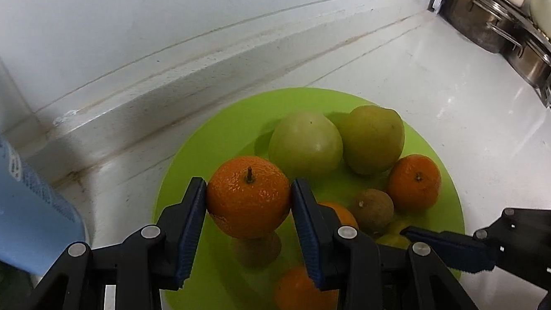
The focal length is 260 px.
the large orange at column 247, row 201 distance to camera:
10.1 centimeters
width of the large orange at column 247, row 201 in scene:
3.6 centimeters
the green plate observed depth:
11.3 centimeters
